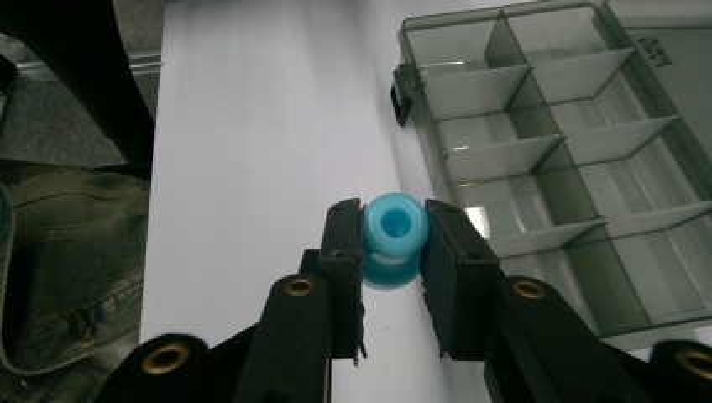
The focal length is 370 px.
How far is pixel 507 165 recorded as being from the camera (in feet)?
0.68

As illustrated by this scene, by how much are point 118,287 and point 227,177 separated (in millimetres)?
140

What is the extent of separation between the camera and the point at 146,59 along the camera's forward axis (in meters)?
1.18

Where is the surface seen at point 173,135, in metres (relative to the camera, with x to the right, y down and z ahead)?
(-0.122, -0.046, 0.245)

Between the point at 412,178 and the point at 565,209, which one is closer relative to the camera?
the point at 565,209

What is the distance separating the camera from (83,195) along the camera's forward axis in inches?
12.91

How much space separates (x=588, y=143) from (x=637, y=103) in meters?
0.05

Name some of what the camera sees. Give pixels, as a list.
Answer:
- open box [580,168]

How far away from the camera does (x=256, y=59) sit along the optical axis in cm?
27.0

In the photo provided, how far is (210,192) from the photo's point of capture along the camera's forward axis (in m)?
0.23

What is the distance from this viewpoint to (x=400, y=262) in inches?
3.38

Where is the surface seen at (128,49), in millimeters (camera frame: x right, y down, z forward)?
(-749, -508, 1198)

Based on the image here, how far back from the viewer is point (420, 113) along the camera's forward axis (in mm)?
208

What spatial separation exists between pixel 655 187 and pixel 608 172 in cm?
2.6

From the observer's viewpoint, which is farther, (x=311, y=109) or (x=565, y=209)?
(x=311, y=109)

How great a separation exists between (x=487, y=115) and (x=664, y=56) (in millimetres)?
125

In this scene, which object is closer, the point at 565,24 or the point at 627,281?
the point at 627,281

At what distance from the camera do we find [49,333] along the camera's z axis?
0.810ft
